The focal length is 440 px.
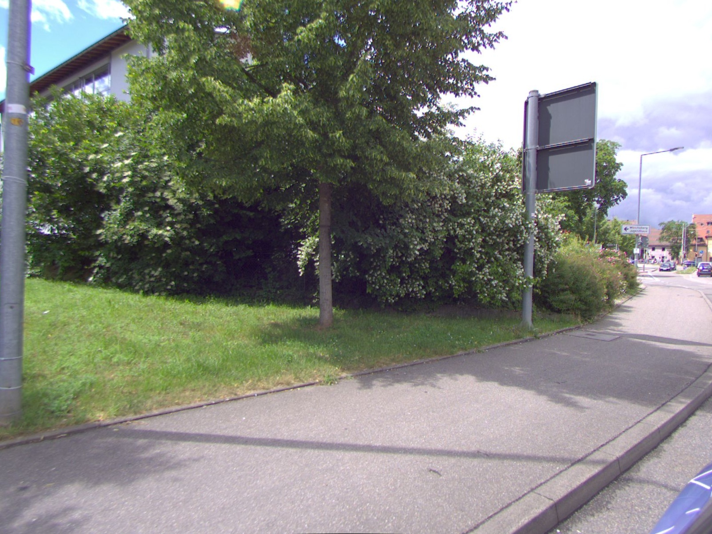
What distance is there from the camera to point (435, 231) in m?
9.09

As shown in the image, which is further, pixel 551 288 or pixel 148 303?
pixel 551 288

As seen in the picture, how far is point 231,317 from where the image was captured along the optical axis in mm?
7979

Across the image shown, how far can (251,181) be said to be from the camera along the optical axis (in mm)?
6305

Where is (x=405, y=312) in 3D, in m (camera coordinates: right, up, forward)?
(1.20, -1.07, 10.86)

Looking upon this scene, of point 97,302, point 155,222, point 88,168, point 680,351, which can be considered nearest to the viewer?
point 680,351

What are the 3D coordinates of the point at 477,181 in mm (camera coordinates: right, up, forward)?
(2744, 1853, 9983)

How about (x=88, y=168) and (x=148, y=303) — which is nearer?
(x=148, y=303)

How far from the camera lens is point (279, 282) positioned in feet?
39.2

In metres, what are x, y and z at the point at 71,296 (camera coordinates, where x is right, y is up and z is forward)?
(-6.10, -0.61, 9.42)

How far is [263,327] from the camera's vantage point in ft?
23.4

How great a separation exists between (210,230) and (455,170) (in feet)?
20.9

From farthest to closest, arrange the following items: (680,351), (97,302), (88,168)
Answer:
1. (88,168)
2. (97,302)
3. (680,351)

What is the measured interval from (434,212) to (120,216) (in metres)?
7.31

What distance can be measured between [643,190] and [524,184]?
2423 cm

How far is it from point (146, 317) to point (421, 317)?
5325mm

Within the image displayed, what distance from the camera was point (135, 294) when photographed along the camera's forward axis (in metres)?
10.2

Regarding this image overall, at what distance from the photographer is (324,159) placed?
585 centimetres

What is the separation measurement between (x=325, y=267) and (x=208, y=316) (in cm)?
276

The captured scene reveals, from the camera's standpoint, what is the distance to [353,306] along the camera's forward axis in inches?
436

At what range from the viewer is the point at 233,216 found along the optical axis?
1172cm

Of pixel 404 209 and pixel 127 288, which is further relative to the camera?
pixel 127 288

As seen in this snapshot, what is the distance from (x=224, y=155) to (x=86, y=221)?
9.67 m
